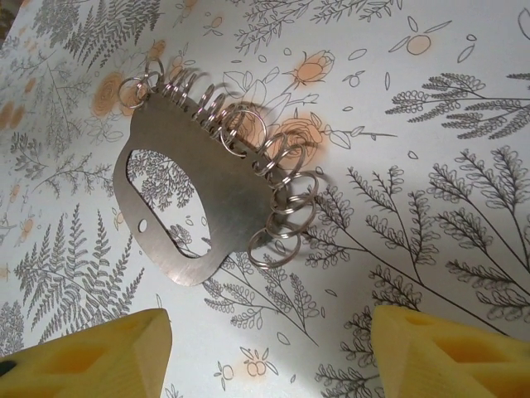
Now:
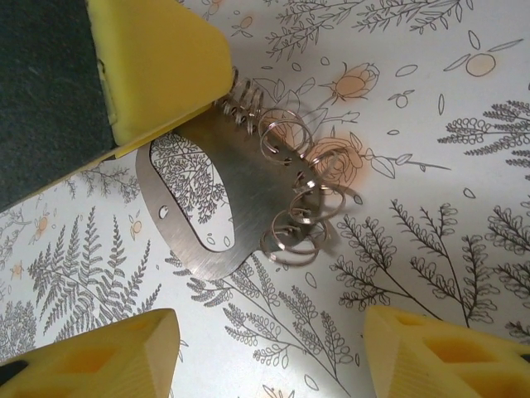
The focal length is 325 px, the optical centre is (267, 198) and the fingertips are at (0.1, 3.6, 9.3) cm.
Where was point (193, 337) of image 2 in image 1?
[176, 314]
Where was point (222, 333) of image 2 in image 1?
[202, 306]
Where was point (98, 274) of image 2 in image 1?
[83, 266]
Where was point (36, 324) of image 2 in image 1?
[24, 322]
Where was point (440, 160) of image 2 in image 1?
[387, 129]
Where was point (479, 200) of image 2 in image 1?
[421, 160]
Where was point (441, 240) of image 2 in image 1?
[391, 197]
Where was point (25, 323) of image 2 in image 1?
[12, 323]
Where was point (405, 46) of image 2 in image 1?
[355, 33]
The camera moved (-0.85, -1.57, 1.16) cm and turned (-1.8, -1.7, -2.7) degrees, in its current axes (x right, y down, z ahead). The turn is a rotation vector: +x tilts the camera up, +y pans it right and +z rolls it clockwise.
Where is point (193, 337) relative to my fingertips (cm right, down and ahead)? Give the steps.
Match in image 1: (176, 314)
Lens distortion: small
With the camera's turn undone = (176, 314) rotated by (1.8, 1.7, 2.7) degrees = (182, 298)
Shift in y = 298 - 337 = -39 px
Pixels from centre = 298 - 198 = 100 px
Depth = (focal length × move down - pixels from centre × move ahead) / shift = (325 × (-1.57) - 100 × 1.16) / (-39) = (-510.25 - 116) / (-39) = -626.25 / (-39) = 16.1 cm
Right of the camera = (x - centre x) × depth / focal length = (193 - 267) × 16.1 / 325 = -3.7 cm
Down from the camera = (y - centre y) × depth / focal length = (337 - 198) × 16.1 / 325 = 6.9 cm
From the fingertips = (right, down, depth) - fingertips = (-3.7, 6.9, 16.1) - (0.1, 3.6, 9.3) = (-3.8, 3.3, 6.8) cm
Would the fingertips close on that exact spot? no
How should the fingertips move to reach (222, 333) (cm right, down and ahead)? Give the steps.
Match in image 1: (202, 306)
Lens distortion: small
With the camera's turn undone = (202, 306) rotated by (1.8, 1.7, 2.7) degrees = (208, 291)
Shift in y = 291 - 333 = -42 px
Pixels from centre = 291 - 198 = 93 px
Depth = (focal length × move down - pixels from centre × move ahead) / shift = (325 × (-1.57) - 93 × 1.16) / (-42) = (-510.25 - 107.88) / (-42) = -618.13 / (-42) = 14.7 cm
Right of the camera = (x - centre x) × depth / focal length = (222 - 267) × 14.7 / 325 = -2.0 cm
Down from the camera = (y - centre y) × depth / focal length = (333 - 198) × 14.7 / 325 = 6.1 cm
From the fingertips = (right, down, depth) - fingertips = (-2.0, 6.1, 14.7) - (0.1, 3.6, 9.3) = (-2.1, 2.5, 5.4) cm
Would the fingertips close on that exact spot? no
